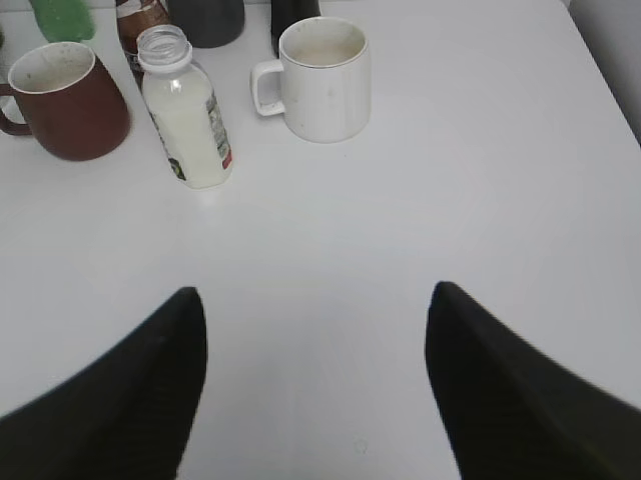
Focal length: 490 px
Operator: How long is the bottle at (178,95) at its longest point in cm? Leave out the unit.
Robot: 13.9
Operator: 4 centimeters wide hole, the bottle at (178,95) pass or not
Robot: No.
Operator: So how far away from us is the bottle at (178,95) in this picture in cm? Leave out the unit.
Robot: 37.2
